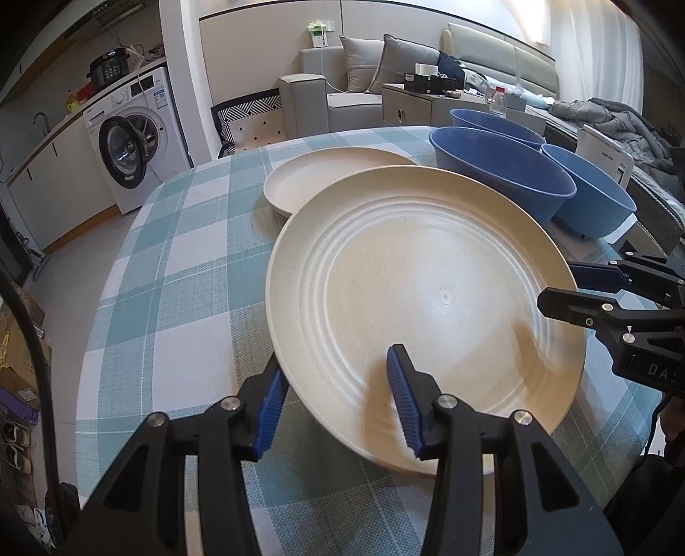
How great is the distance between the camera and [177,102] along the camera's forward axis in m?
1.003

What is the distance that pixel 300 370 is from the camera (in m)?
0.109

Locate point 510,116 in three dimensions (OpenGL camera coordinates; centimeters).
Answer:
(70.8, 69.8, -75.2)

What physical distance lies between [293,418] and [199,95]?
69.19 inches

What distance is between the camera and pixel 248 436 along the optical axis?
6.5 centimetres

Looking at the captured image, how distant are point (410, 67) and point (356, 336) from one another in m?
1.768

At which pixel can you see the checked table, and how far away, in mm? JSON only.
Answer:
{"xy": [171, 278], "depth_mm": 232}

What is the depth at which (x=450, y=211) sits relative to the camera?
0.187m

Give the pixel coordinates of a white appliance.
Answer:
(604,154)

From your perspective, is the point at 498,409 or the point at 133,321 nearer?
the point at 498,409

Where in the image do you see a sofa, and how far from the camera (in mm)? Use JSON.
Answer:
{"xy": [343, 86], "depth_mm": 1515}

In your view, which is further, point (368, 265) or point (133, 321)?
point (133, 321)

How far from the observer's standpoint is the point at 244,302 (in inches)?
8.13

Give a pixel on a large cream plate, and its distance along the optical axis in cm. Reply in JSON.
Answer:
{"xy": [420, 291], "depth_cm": 15.7}

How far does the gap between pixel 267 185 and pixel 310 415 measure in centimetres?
25.5

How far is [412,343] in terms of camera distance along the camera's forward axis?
138 mm

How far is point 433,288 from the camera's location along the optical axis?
0.159 metres

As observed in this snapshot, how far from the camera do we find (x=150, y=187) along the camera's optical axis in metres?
1.256

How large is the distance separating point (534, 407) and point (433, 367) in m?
0.073

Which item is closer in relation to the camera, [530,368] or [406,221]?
[530,368]

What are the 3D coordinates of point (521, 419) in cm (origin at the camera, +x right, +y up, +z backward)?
(5.9, -4.4, -6.2)
